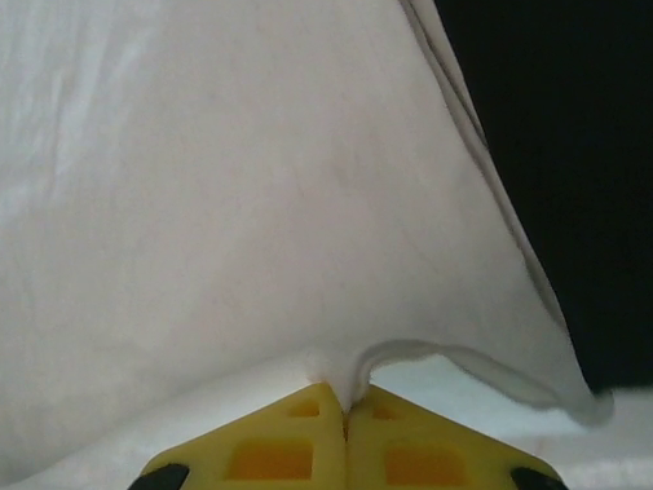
The picture puts pixel x=437, y=27 at a depth of 0.15 m.
Measured in 3D, the distance from pixel x=405, y=382 to pixel x=437, y=27 is 0.12 m.
Of pixel x=405, y=382 and pixel x=3, y=349, the more remote from the camera is pixel x=3, y=349.
From the lens, pixel x=159, y=25 is about 0.22 m away.
Pixel x=640, y=61 sits 0.11 m from the camera.
Between pixel x=159, y=25 and pixel x=640, y=61, the distance is 0.19 m.
Measured from the camera, pixel x=226, y=277 is 0.23 m away.
Looking through the camera, pixel x=232, y=211 is about 0.22 m away.
